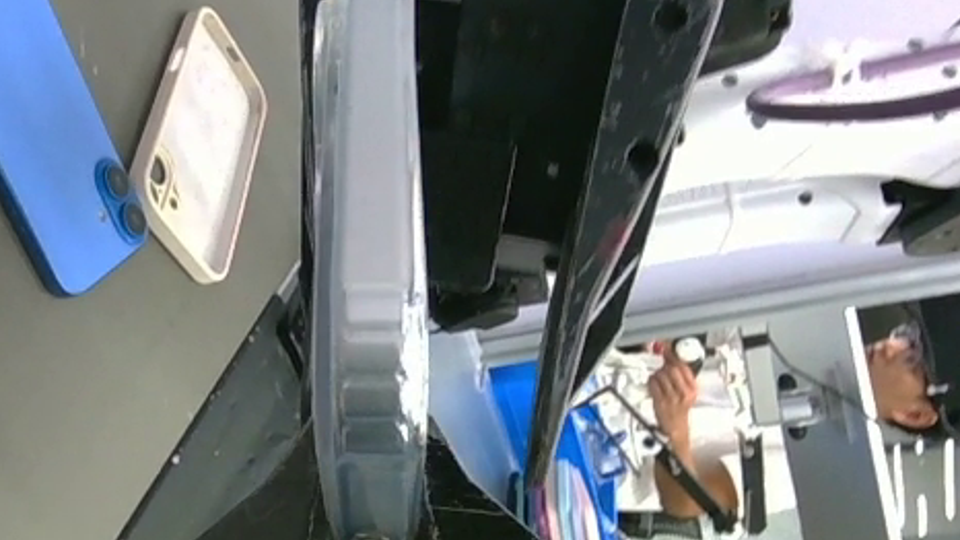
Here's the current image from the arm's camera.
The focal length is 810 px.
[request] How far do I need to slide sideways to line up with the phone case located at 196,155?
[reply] left 9.5 cm
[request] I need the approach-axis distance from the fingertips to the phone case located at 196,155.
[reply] 26.1 cm
